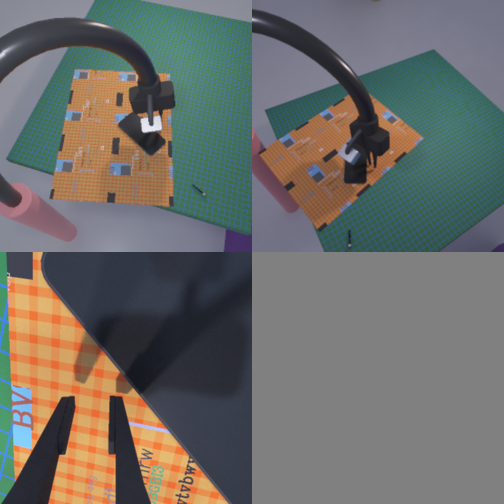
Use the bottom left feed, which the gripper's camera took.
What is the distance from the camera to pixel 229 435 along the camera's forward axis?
12.0 cm

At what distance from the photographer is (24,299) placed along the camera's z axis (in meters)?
0.123

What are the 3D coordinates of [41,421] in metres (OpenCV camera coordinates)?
(-0.042, 0.022, 0.145)

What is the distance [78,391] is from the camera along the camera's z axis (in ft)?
0.441

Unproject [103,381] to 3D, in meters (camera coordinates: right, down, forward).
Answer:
(-0.010, 0.001, 0.130)

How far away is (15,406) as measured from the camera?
0.474 feet

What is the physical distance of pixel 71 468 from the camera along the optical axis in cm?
15.3

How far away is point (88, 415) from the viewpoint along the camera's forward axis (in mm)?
138

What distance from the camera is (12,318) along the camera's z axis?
0.127m

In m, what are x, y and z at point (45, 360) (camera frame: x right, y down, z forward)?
(-0.036, -0.008, 0.132)

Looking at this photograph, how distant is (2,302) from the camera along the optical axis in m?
0.126

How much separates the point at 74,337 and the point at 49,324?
1.2 cm

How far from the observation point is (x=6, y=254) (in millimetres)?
117
